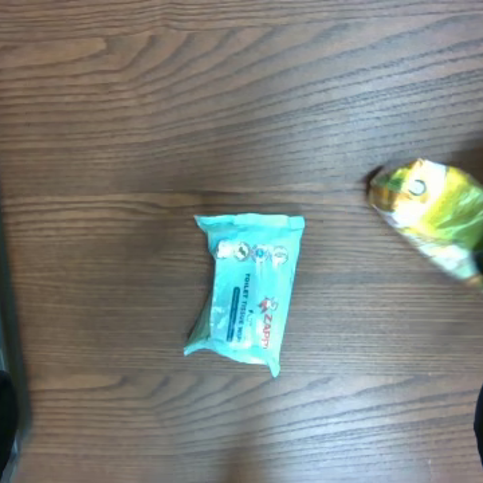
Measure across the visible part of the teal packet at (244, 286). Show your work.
True size: about 12.4 cm
Edge pixels: (237, 360), (251, 213)
Size in the image = sqrt((251 - 237)^2 + (360 - 213)^2) = 148 px
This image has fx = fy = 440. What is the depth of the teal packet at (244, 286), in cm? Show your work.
Depth = focal length * true size / size in the image = 440 * 12.4 / 148 = 36.9 cm
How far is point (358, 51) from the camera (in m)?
0.327
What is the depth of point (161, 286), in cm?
37.5
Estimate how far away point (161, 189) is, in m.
0.360
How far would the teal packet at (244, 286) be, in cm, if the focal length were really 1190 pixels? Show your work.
Depth = focal length * true size / size in the image = 1190 * 12.4 / 148 = 99.7 cm
